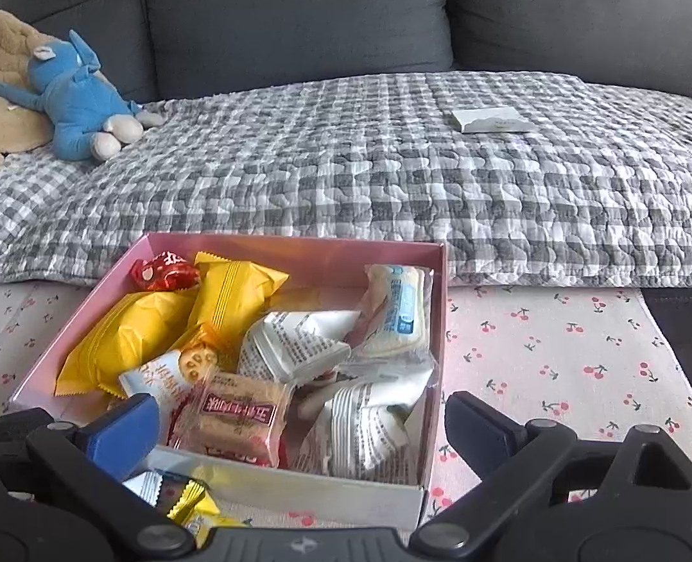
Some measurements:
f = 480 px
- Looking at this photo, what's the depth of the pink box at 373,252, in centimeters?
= 35.8
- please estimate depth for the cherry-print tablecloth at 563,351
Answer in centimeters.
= 31.1
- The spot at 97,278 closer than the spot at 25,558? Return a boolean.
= False
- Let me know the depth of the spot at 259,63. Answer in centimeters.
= 78.2
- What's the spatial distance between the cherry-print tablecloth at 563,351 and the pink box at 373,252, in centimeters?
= 15.8
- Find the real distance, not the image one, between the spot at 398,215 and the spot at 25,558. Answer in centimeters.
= 36.4
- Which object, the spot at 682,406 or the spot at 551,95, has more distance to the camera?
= spot at 551,95
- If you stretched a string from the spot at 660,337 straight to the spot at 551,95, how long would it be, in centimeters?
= 44.2
